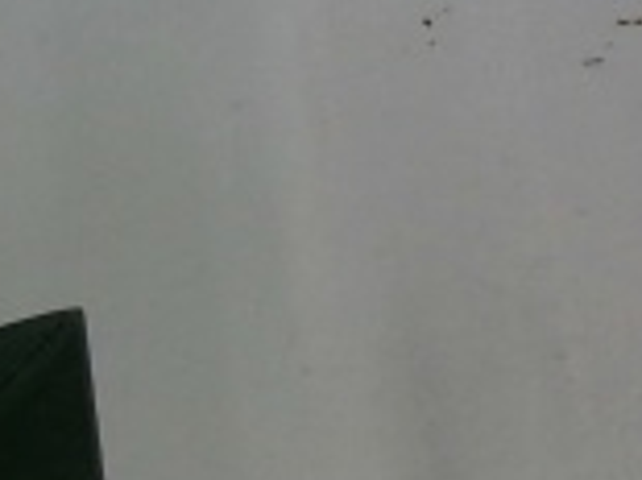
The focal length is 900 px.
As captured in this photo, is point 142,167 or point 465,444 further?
point 142,167

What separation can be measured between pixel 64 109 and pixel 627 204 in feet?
0.45

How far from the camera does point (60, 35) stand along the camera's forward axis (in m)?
0.23

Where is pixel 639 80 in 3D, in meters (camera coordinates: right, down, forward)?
(0.077, -0.039, 0.212)

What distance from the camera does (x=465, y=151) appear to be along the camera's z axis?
0.21 metres

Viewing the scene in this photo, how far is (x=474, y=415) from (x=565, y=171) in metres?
0.06

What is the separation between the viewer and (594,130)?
21.1 centimetres

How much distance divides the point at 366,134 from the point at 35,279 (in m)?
0.09

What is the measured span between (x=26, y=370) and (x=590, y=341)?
0.483ft

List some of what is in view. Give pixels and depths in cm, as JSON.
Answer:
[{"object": "white sheet", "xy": [424, 312], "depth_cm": 20.8}]

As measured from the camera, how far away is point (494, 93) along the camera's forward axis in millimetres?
215

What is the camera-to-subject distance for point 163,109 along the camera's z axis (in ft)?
0.73

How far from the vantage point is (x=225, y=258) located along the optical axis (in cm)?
21.5

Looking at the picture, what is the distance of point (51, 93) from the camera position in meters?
0.23

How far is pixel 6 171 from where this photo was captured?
0.23 m

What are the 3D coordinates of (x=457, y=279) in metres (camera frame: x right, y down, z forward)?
(0.032, 0.009, 0.208)
